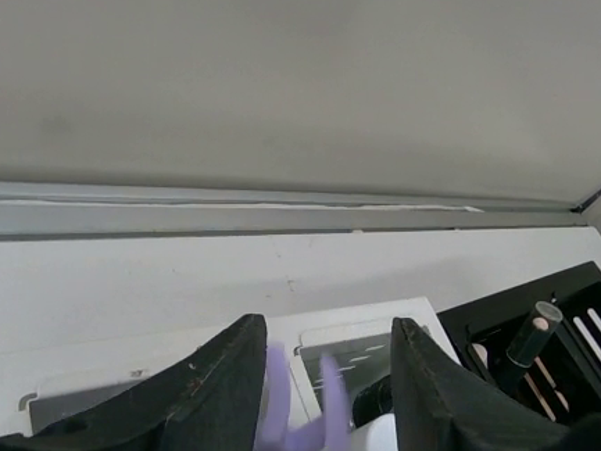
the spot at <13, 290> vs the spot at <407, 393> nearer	the spot at <407, 393>
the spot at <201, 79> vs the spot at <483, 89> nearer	the spot at <201, 79>
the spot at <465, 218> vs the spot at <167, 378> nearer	the spot at <167, 378>
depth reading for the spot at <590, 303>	14.4 inches
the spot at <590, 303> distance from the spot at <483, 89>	7.9 inches
